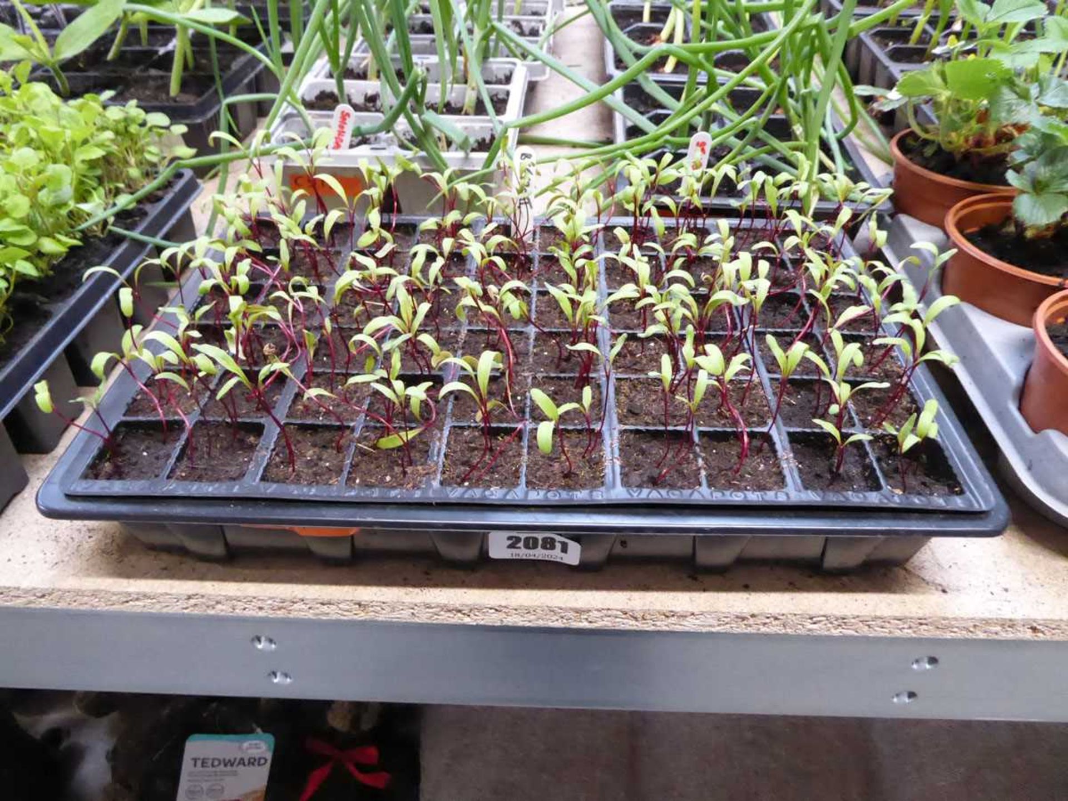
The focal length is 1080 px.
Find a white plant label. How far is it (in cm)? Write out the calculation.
Location: (534, 547)
Endpoints: (489, 543), (581, 551)
Size in pixels = √((581 − 489)² + (551 − 543)²) = 92 px
True size ≈ 3.9 cm
Depth = focal length × true size ÷ size in pixels = 1080 × 3.9 ÷ 92 = 45.8 cm
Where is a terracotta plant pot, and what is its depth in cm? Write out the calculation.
Location: (930, 188)
Endpoints: (894, 177), (1014, 192)
Size in pixels = √((1014 − 894)² + (192 − 177)²) = 121 px
True size ≈ 7.2 cm
Depth = focal length × true size ÷ size in pixels = 1080 × 7.2 ÷ 121 = 64.3 cm
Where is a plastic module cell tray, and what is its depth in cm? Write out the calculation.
Location: (442, 497)
Endpoints: (46, 481), (995, 489)
Size in pixels = √((995 − 46)² + (489 − 481)²) = 949 px
True size ≈ 40.0 cm
Depth = focal length × true size ÷ size in pixels = 1080 × 40.0 ÷ 949 = 45.5 cm
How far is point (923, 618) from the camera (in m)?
0.446
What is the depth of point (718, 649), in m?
0.454
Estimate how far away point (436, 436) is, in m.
0.496
